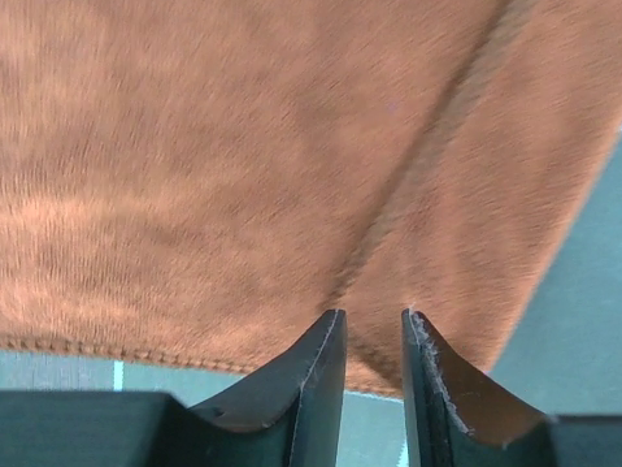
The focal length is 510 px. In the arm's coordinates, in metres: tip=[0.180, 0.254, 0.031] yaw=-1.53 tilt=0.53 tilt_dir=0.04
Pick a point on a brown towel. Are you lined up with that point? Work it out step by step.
Brown towel: at (221, 148)
Where the gripper would land: (372, 299)
Offset right in the image ≈ -0.045 m
Offset up in the image ≈ 0.049 m
Image right, in the arm's axes = (cos(yaw), sin(yaw)) = (cos(-1.53), sin(-1.53)) = (0.041, -0.999)
Image up, in the arm's axes = (-sin(yaw), cos(yaw)) = (0.999, 0.041)
Move = offset right · image right + offset up · image up = -0.045 · (0.041, -0.999) + 0.049 · (0.999, 0.041) = (0.047, 0.047) m
Target = tip + move = (0.180, 0.254) + (0.047, 0.047) = (0.227, 0.301) m
Length of the move = √(0.047² + 0.047²) = 0.066 m
Lined up (within 0.02 m)? 0.066 ≥ 0.02, so no
